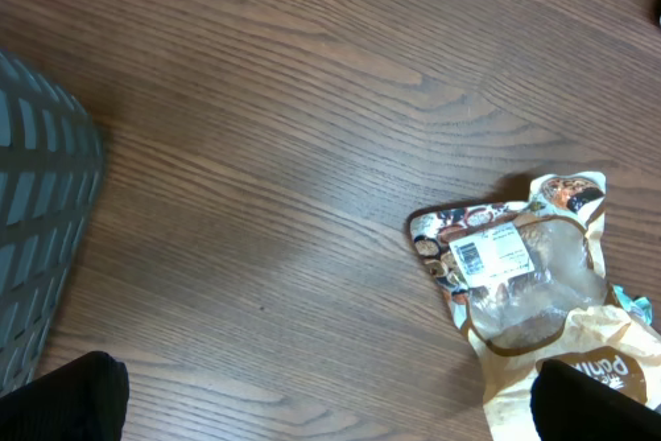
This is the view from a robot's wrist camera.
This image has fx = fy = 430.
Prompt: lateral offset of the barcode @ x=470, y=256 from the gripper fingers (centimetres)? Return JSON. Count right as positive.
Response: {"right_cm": 10.8}

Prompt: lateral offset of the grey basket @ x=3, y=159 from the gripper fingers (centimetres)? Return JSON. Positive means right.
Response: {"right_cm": -13.0}

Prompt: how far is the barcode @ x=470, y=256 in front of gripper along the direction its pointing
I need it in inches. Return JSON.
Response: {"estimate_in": 8.2}

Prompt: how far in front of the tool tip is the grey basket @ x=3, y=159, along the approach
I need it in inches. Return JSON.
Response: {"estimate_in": 3.7}

